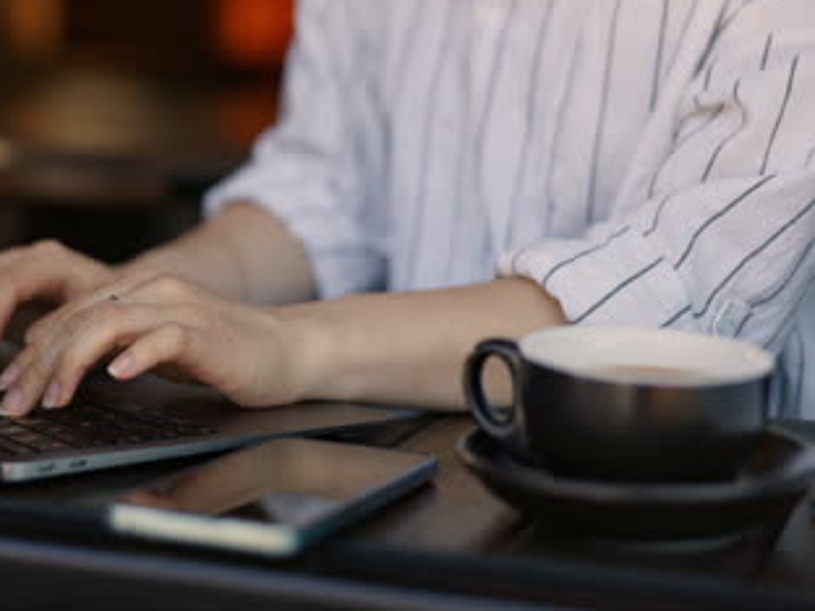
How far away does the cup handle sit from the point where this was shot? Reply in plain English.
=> Around 0.948 meters.
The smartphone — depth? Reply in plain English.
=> About 0.937 meters from the camera.
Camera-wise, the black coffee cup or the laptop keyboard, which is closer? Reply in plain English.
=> Should be the black coffee cup.
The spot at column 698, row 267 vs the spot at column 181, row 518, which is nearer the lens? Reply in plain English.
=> Pretty sure it's the spot at column 181, row 518.
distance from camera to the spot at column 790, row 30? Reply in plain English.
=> Approximately 1.177 meters.
